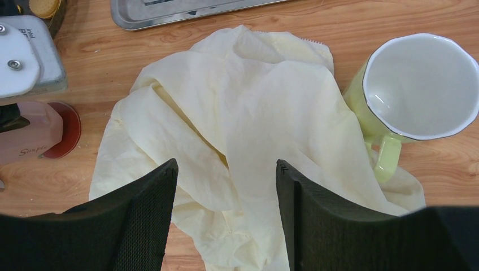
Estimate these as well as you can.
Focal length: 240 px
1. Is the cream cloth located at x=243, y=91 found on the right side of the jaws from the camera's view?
Yes.
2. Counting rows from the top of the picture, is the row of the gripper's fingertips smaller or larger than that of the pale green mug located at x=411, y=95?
Larger.
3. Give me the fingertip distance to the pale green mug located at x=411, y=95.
0.218 m.
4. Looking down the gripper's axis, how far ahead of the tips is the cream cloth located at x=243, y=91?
0.093 m.
